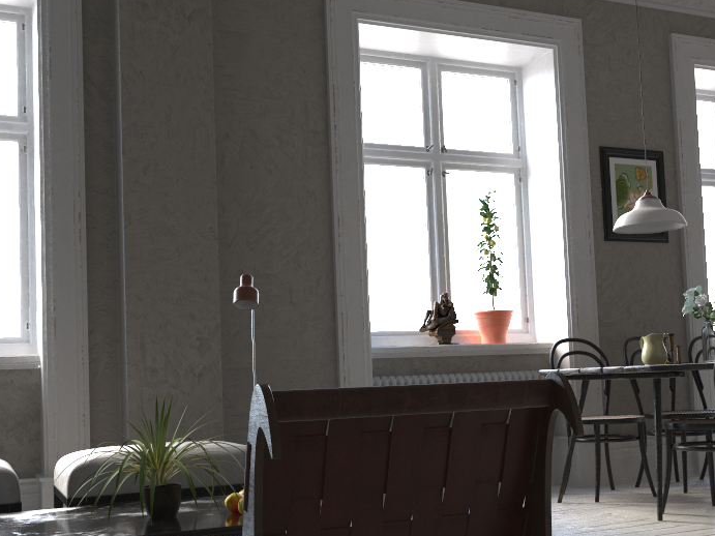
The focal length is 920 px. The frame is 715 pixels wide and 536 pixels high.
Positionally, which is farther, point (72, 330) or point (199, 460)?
point (72, 330)

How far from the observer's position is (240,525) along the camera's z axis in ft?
8.96

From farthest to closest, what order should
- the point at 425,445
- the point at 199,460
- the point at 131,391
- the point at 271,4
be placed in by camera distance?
the point at 271,4 > the point at 131,391 > the point at 199,460 > the point at 425,445

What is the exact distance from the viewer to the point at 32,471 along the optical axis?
4575 mm

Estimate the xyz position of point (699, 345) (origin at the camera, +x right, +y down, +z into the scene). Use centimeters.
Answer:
(228, 51, 604)

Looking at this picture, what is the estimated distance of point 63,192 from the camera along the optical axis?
4.57m

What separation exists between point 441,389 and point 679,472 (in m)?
5.04

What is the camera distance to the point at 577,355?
18.6ft

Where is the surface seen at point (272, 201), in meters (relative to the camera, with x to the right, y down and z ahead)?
(-0.46, -0.36, 5.03)

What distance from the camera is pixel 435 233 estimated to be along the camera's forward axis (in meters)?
5.83

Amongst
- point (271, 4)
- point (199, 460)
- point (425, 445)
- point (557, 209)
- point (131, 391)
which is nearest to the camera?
point (425, 445)

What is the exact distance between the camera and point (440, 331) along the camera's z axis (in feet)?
18.2

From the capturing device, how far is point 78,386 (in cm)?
448

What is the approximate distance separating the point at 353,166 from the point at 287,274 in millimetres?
738

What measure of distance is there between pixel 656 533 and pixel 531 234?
2590 millimetres

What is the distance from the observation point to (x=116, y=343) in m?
4.61

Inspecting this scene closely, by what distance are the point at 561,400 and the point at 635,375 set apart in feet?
10.7

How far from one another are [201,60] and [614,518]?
3.07 metres

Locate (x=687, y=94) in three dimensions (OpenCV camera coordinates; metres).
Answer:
(2.25, -1.18, 6.26)

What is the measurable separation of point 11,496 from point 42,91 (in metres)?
2.15

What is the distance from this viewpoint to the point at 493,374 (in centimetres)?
558

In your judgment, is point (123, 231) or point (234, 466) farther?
point (123, 231)

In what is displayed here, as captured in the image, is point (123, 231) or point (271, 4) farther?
point (271, 4)
